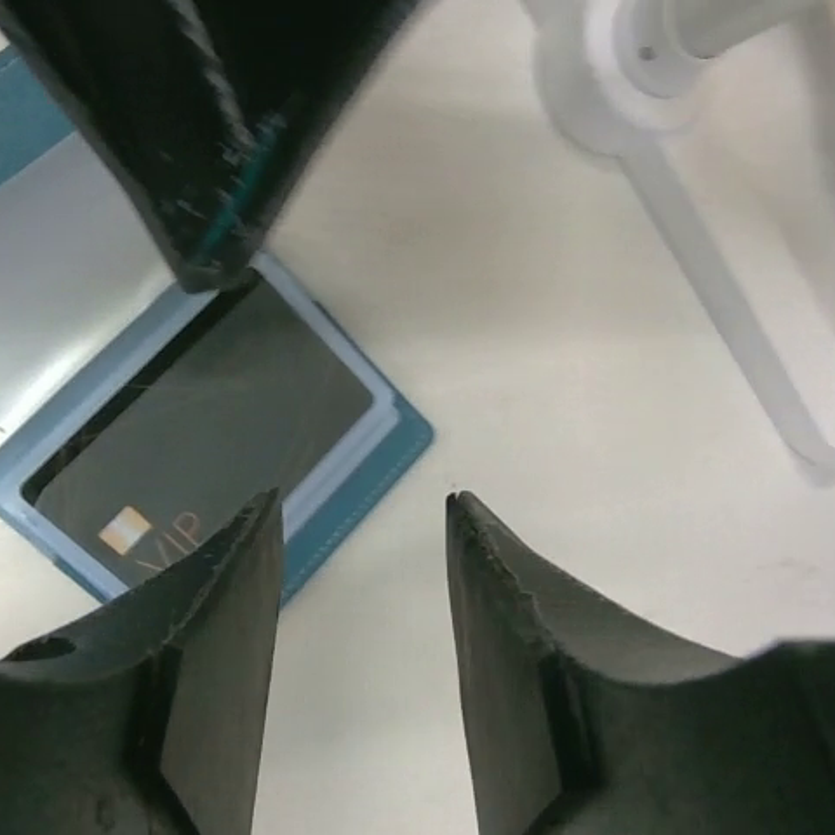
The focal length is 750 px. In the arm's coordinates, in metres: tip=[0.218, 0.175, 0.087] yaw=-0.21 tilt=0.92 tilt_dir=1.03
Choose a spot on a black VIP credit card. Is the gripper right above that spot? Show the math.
Black VIP credit card: pixel (237, 407)
Going straight down, the gripper lands at: (269, 472)
Error right in the image ≈ -0.009 m
Error up in the image ≈ 0.018 m
Image right, in the arm's axes = (cos(yaw), sin(yaw)) = (cos(-0.21), sin(-0.21)) = (0.978, -0.208)
Image up, in the arm's axes = (-sin(yaw), cos(yaw)) = (0.208, 0.978)
Move = error right × image right + error up × image up = -0.009 × (0.978, -0.208) + 0.018 × (0.208, 0.978) = (-0.005, 0.019) m
New position = tip + move = (0.218, 0.175) + (-0.005, 0.019) = (0.213, 0.194) m
Distance to move = √((-0.005)² + 0.019²) = 0.01965 m
Lined up (within 0.02 m)? 0.01965 < 0.02, so yes
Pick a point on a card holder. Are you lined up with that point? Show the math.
Card holder: pixel (120, 400)
Going straight down, the gripper lands at: (269, 472)
Error right in the image ≈ -0.040 m
Error up in the image ≈ 0.019 m
Image right, in the arm's axes = (cos(yaw), sin(yaw)) = (cos(-0.21), sin(-0.21)) = (0.978, -0.208)
Image up, in the arm's axes = (-sin(yaw), cos(yaw)) = (0.208, 0.978)
Move = error right × image right + error up × image up = -0.040 × (0.978, -0.208) + 0.019 × (0.208, 0.978) = (-0.035, 0.027) m
New position = tip + move = (0.218, 0.175) + (-0.035, 0.027) = (0.183, 0.202) m
Distance to move = √((-0.035)² + 0.027²) = 0.044 m
Lined up (within 0.02 m)? 0.044 ≥ 0.02, so no
